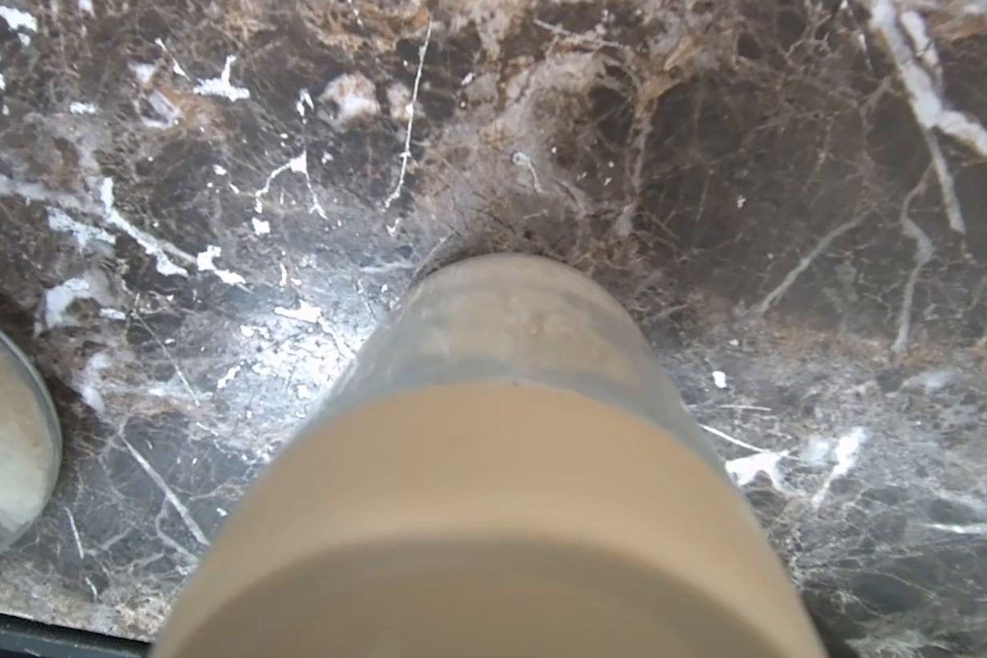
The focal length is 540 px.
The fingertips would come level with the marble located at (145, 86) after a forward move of 9.4 cm.
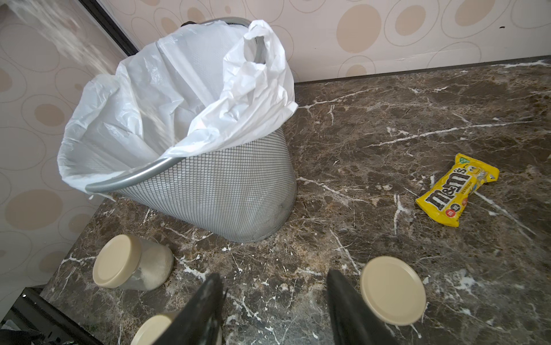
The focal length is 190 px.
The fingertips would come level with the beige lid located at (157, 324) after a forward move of 8.3 cm.
